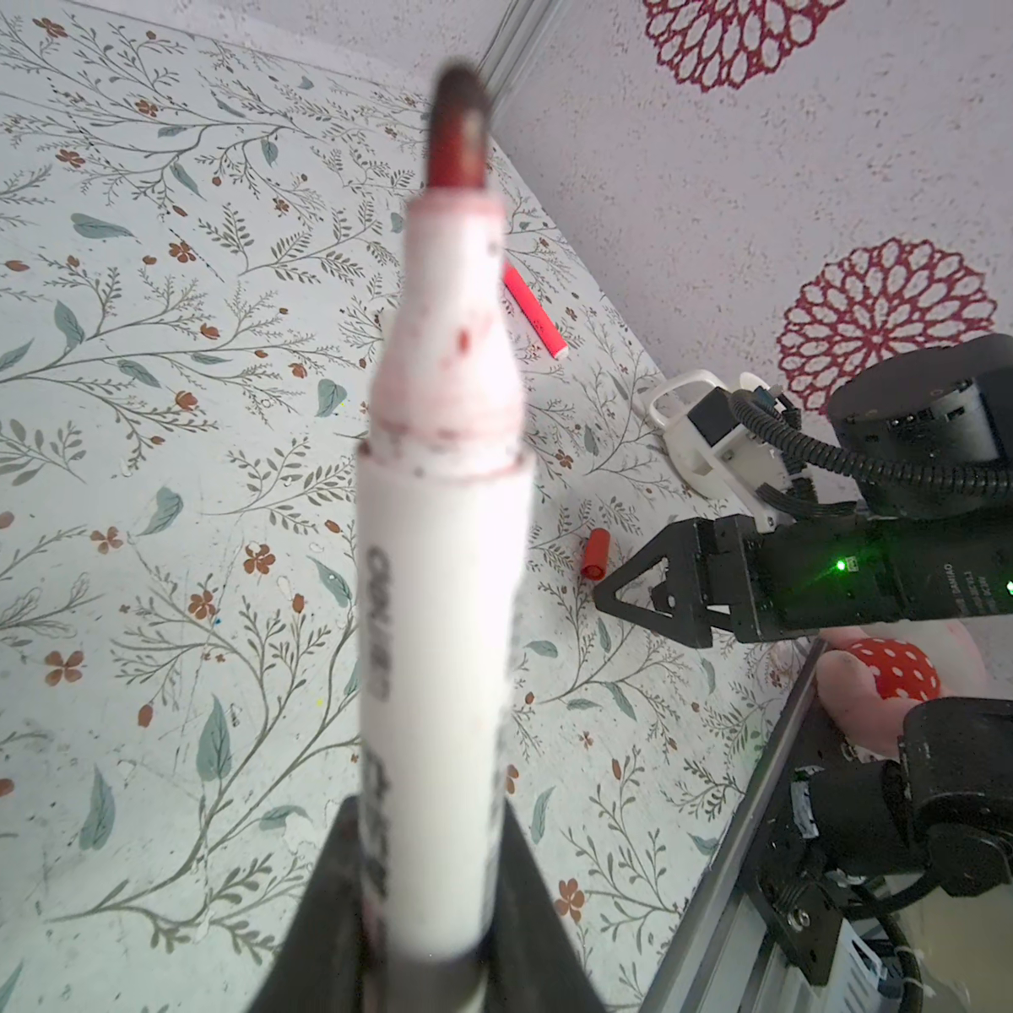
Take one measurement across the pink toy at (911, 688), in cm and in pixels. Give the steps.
Actual size ~ 15.7 cm
Edge pixels: (818, 696), (988, 683)
Apparent size = sqrt((988 - 818)**2 + (696 - 683)**2) = 170 px
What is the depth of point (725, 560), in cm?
31.7
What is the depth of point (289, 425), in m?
0.342
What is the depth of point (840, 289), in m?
0.576
